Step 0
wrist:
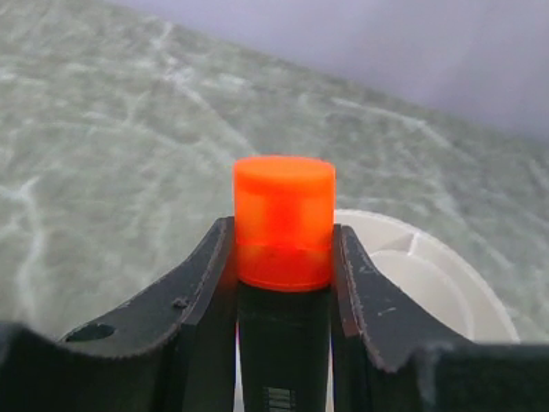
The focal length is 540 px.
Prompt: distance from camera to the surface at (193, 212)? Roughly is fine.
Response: The surface at (193, 212) has a depth from the camera of 39 cm.

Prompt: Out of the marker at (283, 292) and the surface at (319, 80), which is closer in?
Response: When the marker at (283, 292) and the surface at (319, 80) are compared by distance to the camera, the closer is the marker at (283, 292).

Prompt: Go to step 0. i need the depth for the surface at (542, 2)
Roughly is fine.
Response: The z-distance from the camera to the surface at (542, 2) is 49 cm.

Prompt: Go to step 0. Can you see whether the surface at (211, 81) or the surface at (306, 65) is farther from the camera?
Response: Between the surface at (211, 81) and the surface at (306, 65), the object deeper in the scene is the surface at (306, 65).

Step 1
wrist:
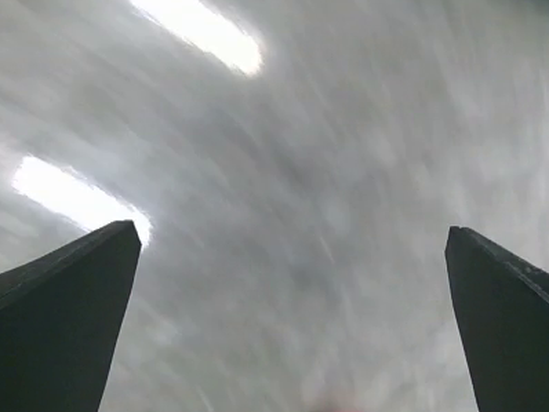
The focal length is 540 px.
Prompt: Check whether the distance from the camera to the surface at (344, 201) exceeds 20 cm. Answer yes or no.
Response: yes

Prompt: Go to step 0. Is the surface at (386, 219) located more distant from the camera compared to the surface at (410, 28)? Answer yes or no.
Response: no

